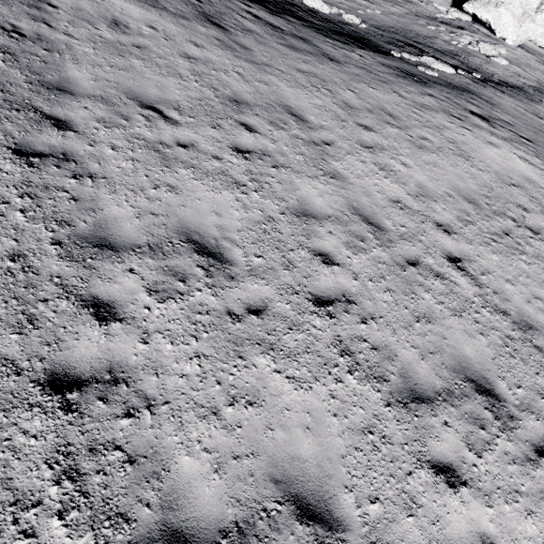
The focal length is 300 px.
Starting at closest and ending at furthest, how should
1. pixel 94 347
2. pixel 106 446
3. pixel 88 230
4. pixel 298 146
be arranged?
pixel 106 446
pixel 94 347
pixel 88 230
pixel 298 146

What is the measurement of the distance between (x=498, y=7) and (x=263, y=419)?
143 feet

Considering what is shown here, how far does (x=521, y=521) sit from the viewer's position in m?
4.94

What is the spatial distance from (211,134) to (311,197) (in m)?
2.84

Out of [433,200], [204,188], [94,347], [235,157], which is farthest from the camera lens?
[433,200]

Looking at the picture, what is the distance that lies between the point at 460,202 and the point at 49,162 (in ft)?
33.9

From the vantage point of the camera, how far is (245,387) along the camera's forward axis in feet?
14.6

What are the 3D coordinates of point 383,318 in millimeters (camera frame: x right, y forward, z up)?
(2181, 6003, -909)

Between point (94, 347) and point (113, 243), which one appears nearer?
point (94, 347)

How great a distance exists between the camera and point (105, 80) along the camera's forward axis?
6856 mm

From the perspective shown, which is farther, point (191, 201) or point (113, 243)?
point (191, 201)

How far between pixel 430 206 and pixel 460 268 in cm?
199

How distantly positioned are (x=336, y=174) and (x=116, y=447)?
729 cm

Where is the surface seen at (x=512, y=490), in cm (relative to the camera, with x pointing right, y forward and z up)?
(395, 514, -358)

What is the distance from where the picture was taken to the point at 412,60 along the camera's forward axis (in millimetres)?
16924

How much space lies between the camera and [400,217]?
7882mm

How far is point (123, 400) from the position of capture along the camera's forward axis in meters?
3.84

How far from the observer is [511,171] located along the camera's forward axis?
444 inches

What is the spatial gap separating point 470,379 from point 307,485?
393 centimetres

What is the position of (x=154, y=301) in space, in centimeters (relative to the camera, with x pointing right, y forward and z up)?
(-183, 461, -46)

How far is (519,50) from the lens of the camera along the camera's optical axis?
3046 centimetres

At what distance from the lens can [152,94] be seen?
7.15 meters

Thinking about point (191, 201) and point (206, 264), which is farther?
point (191, 201)
